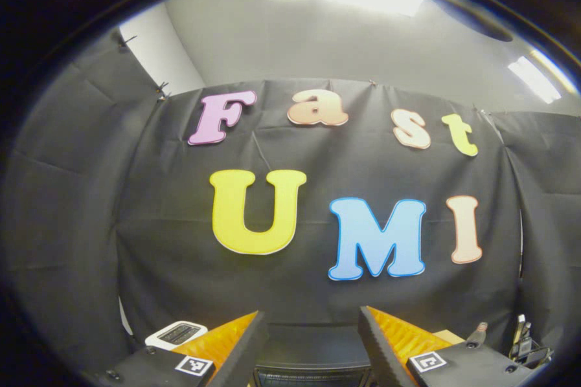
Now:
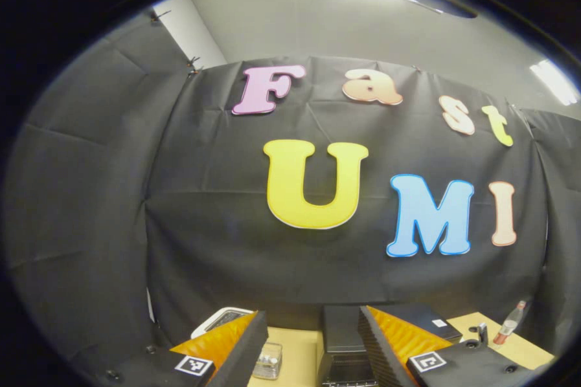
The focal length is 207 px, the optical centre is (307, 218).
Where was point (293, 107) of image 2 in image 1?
[241, 135]
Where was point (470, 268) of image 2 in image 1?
[427, 288]
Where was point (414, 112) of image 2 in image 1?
[362, 131]
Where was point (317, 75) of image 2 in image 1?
[268, 100]
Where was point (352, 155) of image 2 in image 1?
[290, 182]
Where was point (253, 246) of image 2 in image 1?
[204, 270]
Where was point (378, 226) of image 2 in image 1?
[321, 251]
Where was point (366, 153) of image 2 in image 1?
[304, 179]
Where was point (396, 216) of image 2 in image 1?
[337, 241]
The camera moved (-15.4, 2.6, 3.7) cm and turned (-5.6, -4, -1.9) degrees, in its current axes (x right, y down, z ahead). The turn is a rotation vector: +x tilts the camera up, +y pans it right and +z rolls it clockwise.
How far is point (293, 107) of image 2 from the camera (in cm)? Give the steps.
Same point in image 1: (241, 135)
Lens distortion: too large to triangulate
Depth ≈ 71.0 cm
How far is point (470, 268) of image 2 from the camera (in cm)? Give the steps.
Same point in image 1: (427, 288)
Lens distortion: too large to triangulate
Depth ≈ 60.9 cm
